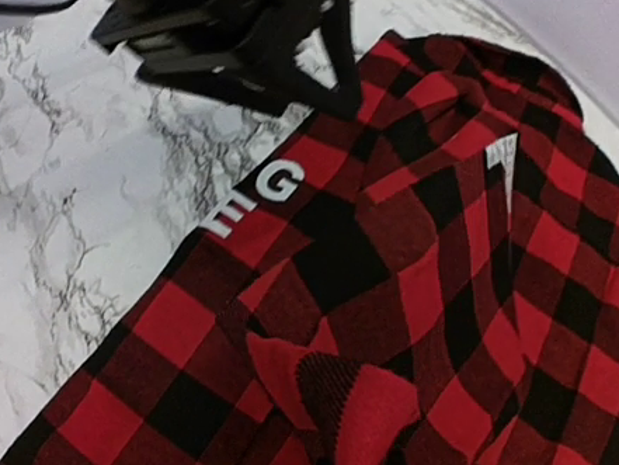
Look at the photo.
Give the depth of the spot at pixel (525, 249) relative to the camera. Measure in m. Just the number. 0.335
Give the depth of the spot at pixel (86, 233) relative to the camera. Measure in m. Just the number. 0.312
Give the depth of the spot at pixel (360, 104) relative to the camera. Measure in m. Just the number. 0.215
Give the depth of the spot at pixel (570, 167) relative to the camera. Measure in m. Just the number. 0.380
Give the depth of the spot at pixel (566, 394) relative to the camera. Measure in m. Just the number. 0.285
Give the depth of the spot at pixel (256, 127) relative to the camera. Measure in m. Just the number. 0.370
